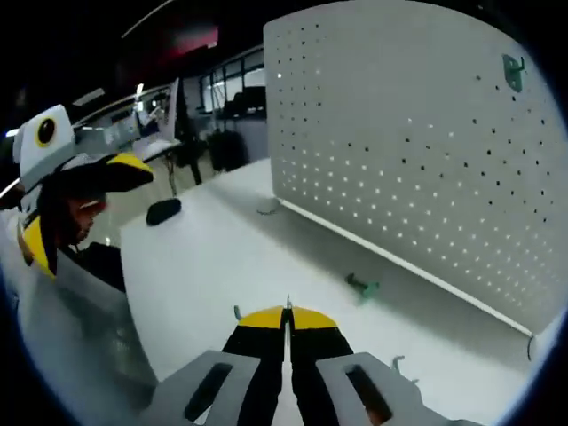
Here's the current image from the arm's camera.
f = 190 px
<question>Give me the depth of the surface at (423, 159). Measure in centimetres. Roughly is fine.</question>
<answer>Approx. 17 cm.</answer>
<question>Check whether the surface at (245, 133) lies at a greater depth than the surface at (357, 114).</question>
<answer>Yes.</answer>
<question>If I'm looking through this camera, how far away is the surface at (264, 295)? Measure in centimetres. Roughly is fine.</question>
<answer>Approx. 23 cm.</answer>
<question>Which is further off, the surface at (234, 310) or the surface at (297, 186)?</question>
<answer>The surface at (297, 186).</answer>
